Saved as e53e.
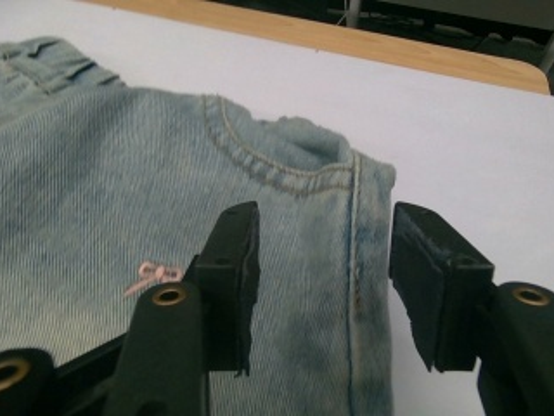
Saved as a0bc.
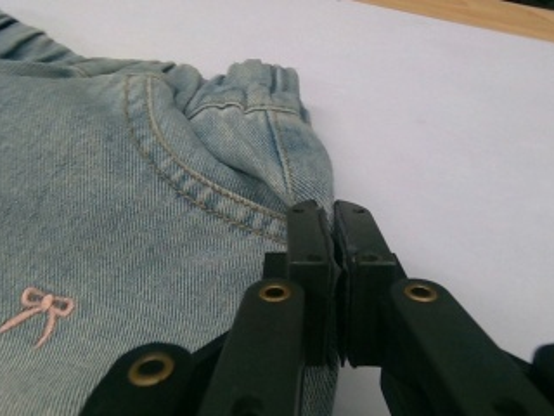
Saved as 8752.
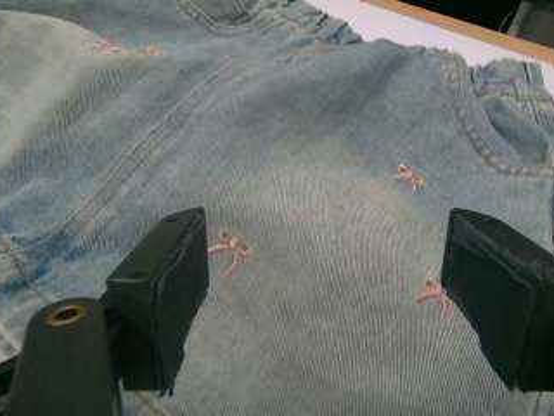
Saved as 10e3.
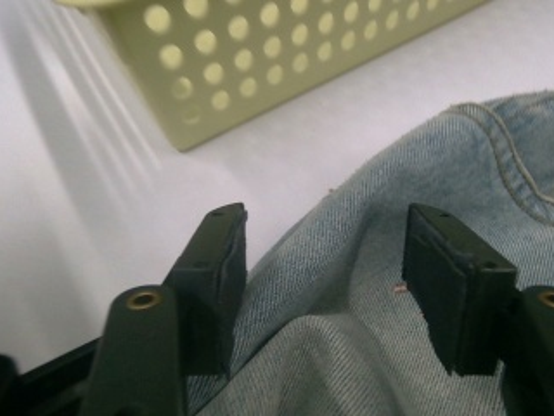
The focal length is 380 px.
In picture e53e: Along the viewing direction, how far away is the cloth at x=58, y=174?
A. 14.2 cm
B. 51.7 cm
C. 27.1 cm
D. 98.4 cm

A. 14.2 cm

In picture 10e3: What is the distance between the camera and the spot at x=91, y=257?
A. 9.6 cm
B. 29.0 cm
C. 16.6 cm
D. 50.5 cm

C. 16.6 cm

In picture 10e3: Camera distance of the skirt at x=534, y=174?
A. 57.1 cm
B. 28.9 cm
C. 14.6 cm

C. 14.6 cm

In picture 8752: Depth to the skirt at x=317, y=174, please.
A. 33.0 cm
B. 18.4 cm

B. 18.4 cm

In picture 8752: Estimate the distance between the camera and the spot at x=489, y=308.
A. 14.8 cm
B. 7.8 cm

B. 7.8 cm

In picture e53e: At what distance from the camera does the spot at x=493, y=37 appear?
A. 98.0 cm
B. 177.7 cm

B. 177.7 cm

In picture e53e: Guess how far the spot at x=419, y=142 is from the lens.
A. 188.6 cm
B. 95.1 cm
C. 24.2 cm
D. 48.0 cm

C. 24.2 cm

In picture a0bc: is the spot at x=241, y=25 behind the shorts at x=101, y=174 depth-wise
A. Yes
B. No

A. Yes

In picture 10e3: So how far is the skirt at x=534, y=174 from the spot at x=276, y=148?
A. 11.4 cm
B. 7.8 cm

A. 11.4 cm

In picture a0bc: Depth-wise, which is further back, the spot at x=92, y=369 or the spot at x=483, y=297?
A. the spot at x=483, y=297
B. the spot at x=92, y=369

A. the spot at x=483, y=297

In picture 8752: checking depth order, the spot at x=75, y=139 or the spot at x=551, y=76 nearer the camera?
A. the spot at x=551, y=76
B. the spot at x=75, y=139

B. the spot at x=75, y=139

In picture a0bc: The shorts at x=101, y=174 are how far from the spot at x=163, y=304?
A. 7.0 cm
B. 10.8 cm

A. 7.0 cm

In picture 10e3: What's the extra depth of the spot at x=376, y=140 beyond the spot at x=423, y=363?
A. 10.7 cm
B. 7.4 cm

B. 7.4 cm

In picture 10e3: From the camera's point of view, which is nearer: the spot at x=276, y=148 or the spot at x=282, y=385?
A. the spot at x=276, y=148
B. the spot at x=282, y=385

B. the spot at x=282, y=385

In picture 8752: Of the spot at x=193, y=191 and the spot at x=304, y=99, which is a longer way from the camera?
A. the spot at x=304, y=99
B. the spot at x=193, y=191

A. the spot at x=304, y=99

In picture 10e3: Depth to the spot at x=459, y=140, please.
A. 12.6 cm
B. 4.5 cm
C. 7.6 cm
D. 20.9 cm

A. 12.6 cm

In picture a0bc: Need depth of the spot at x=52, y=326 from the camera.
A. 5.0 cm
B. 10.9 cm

B. 10.9 cm

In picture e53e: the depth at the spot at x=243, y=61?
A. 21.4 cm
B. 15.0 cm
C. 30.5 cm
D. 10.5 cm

C. 30.5 cm

